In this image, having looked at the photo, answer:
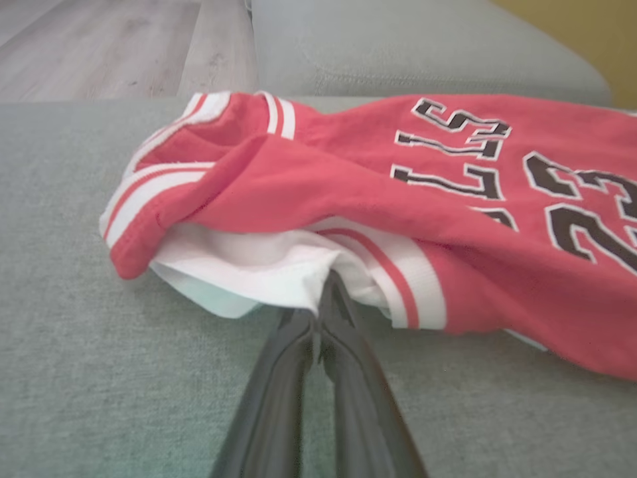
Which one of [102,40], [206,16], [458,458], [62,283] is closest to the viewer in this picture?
[458,458]

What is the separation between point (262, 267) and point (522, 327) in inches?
3.45

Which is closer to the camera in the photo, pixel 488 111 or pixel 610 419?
pixel 610 419

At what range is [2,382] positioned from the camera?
0.099m

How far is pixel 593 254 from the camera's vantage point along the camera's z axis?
157 mm

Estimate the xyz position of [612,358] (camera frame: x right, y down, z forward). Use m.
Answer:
(0.102, 0.042, 0.108)

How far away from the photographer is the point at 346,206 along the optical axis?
0.099m

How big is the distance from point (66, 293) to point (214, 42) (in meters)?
1.560

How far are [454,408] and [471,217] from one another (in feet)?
0.212

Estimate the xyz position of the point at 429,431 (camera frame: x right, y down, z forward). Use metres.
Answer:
(0.036, 0.063, 0.102)

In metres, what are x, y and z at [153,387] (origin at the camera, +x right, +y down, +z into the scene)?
(-0.055, 0.049, 0.103)

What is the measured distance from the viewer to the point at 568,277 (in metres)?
0.100

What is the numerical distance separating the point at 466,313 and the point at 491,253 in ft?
0.067

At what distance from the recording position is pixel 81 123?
21.8cm

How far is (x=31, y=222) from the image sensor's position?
5.79 inches

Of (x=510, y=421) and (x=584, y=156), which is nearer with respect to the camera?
(x=510, y=421)

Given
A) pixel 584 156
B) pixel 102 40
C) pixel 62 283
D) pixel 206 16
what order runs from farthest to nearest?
pixel 206 16 → pixel 102 40 → pixel 584 156 → pixel 62 283

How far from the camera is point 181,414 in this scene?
99mm

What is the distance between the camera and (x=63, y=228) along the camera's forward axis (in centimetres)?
14.5

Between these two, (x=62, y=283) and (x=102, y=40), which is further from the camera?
(x=102, y=40)

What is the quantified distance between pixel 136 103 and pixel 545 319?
29.0cm

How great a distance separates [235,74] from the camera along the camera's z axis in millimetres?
1188

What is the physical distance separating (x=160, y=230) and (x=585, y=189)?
217 mm
